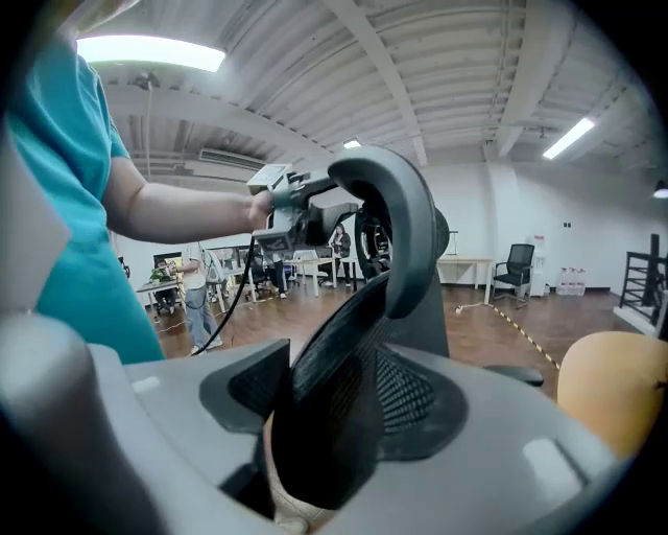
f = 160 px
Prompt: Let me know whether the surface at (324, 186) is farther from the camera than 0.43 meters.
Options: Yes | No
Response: No

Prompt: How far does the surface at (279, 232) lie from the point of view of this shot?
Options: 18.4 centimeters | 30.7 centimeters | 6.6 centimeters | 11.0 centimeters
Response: 18.4 centimeters

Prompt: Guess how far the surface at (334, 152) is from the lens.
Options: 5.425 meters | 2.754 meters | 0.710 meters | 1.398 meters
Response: 2.754 meters

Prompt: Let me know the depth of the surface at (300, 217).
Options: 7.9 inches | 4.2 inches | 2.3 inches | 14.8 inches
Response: 7.9 inches

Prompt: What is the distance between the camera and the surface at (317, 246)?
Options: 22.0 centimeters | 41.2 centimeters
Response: 22.0 centimeters

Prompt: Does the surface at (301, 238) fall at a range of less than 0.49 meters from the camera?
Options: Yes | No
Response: Yes

